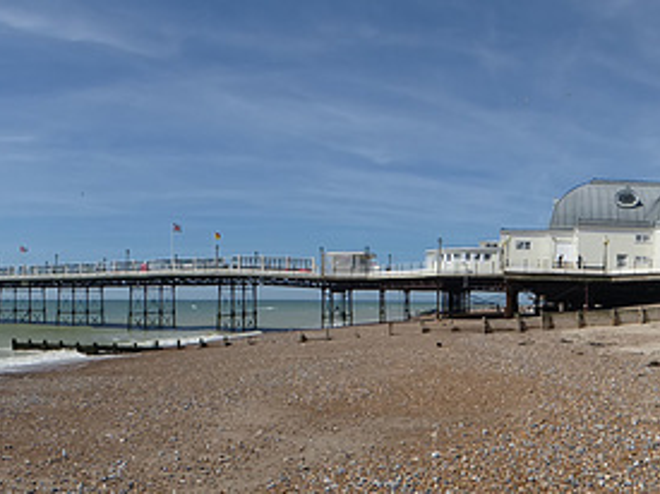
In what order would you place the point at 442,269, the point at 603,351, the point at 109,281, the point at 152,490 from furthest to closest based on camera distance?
1. the point at 109,281
2. the point at 442,269
3. the point at 603,351
4. the point at 152,490

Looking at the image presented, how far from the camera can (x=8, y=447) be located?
12.4 metres

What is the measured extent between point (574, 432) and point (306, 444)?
11.8ft

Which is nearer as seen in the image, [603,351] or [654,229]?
[603,351]

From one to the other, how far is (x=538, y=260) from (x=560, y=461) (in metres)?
36.8

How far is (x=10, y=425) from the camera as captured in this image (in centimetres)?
1426

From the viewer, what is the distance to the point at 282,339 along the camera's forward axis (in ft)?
115

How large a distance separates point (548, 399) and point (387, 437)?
3431mm

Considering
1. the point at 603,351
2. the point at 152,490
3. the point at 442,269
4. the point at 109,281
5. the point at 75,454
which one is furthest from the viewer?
the point at 109,281

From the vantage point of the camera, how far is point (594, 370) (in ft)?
57.9

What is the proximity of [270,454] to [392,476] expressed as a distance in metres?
2.23

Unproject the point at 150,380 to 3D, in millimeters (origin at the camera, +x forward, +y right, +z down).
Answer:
(20892, -4598, 3405)

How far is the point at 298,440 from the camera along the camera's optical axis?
1242cm

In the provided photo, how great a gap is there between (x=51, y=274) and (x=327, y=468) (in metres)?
54.2

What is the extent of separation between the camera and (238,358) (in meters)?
25.4

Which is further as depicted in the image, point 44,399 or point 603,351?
point 603,351

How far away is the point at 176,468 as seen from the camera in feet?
35.3

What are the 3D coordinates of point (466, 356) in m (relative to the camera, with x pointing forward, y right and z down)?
(21.24, 3.28, 2.68)

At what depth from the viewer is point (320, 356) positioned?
23.9 meters

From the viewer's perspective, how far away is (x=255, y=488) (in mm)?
9883

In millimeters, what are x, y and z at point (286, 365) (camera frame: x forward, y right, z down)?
(21569, -1149, 3060)

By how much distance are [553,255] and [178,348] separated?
2339 cm

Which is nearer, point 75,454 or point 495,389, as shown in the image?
point 75,454
